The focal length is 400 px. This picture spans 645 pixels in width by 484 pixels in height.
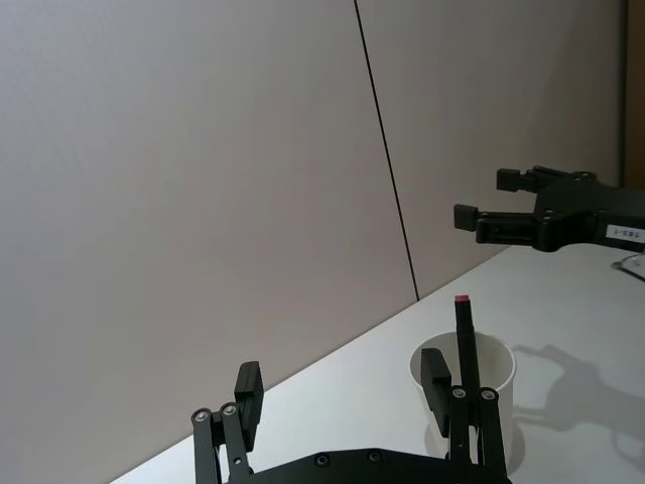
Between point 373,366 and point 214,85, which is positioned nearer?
point 214,85

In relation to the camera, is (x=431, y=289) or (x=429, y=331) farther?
(x=431, y=289)

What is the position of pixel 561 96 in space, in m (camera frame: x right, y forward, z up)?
(0.423, 0.700, 0.249)

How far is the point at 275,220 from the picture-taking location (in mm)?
489

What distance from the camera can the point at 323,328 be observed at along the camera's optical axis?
0.555 m

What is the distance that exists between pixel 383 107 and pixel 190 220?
11.41 inches

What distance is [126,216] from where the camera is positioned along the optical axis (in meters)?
0.408

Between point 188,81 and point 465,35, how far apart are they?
0.401 metres

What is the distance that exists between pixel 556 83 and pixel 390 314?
19.58 inches

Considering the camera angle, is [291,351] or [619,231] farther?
[291,351]

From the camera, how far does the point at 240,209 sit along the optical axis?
46.5 cm

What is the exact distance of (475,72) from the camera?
595 mm

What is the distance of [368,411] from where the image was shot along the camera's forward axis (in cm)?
45.6

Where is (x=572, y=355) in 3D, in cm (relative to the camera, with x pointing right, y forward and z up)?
(29.2, 46.3, -14.0)

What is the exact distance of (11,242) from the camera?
14.37 inches

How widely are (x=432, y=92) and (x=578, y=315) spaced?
363 mm

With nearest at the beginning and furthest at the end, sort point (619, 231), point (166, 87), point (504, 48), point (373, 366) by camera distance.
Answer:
point (619, 231), point (166, 87), point (373, 366), point (504, 48)

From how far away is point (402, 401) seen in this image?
45.7 centimetres

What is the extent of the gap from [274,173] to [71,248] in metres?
0.227

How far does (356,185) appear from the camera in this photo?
53.6 cm

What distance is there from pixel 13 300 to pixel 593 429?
1.862ft

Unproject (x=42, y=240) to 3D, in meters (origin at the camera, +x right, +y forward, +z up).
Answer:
(-0.269, 0.376, -0.004)

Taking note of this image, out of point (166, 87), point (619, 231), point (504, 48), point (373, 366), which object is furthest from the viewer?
point (504, 48)
